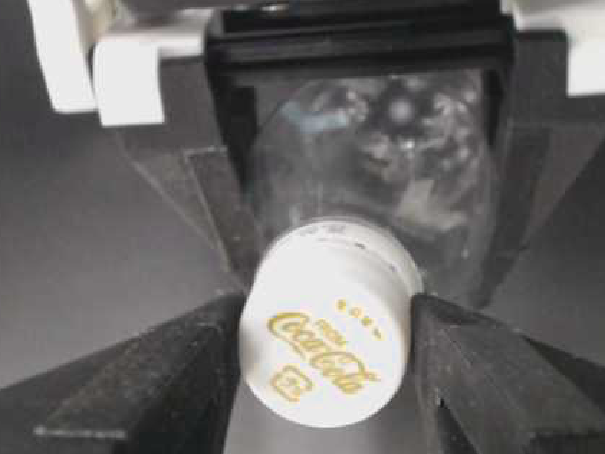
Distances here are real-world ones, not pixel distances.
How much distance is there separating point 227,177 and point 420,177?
47 millimetres

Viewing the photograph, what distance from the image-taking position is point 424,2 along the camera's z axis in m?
0.228

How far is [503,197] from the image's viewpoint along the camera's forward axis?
0.230 meters

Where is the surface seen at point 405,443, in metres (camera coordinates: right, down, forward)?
(0.043, 0.089, 0.380)

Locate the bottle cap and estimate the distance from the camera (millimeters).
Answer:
(325, 345), 157 millimeters

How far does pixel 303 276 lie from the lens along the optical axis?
155 mm

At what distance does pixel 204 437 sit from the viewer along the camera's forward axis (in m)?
0.134

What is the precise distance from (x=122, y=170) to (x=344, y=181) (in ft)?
0.521

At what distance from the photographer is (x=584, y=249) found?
342mm

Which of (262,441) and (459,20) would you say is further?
(262,441)

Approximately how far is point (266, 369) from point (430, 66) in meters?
0.095

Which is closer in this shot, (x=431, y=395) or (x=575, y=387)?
(x=575, y=387)

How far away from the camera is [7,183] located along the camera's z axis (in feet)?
1.234

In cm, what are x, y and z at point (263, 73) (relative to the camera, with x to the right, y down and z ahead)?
(-0.9, -3.6, 22.5)

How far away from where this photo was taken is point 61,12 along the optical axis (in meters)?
0.218

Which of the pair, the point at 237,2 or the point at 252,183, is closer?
the point at 237,2

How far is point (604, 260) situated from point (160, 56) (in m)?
0.197

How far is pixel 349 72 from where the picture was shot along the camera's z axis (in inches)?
8.78
